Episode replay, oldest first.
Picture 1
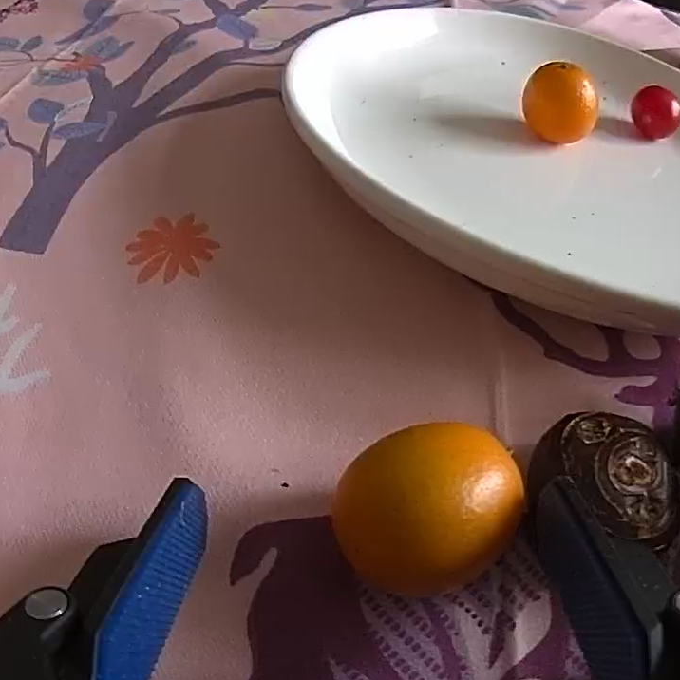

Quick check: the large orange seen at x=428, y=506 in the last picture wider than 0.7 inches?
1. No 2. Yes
2. Yes
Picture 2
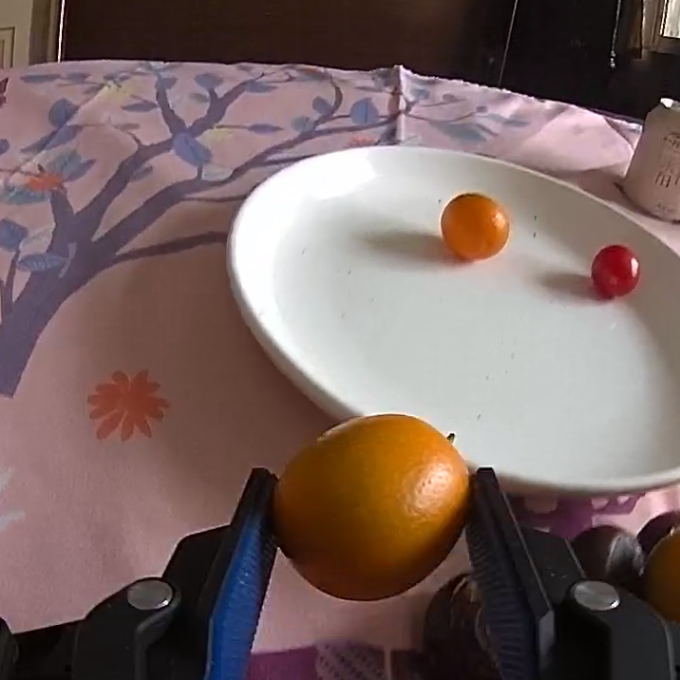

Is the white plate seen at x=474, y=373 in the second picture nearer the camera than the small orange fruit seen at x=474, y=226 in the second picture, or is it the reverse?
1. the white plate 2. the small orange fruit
1. the white plate
